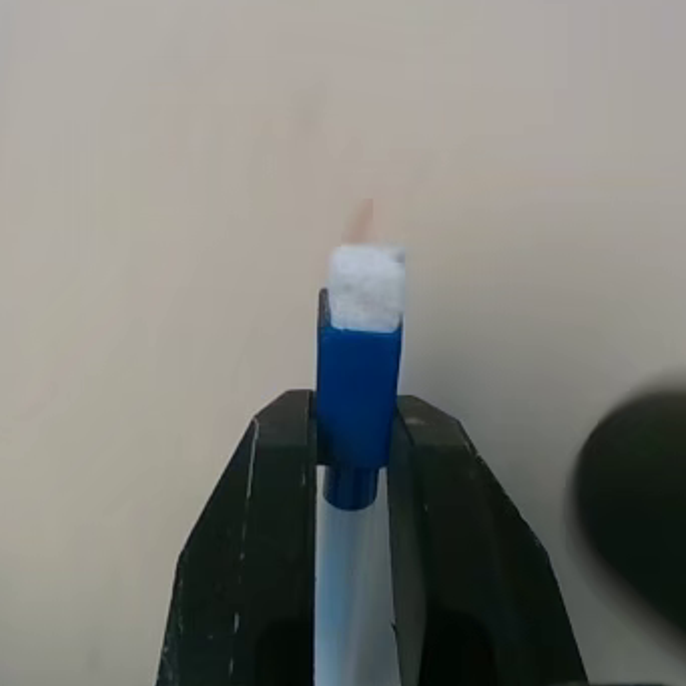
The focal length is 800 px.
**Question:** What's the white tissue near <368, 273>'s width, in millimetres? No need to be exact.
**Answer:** 11 mm

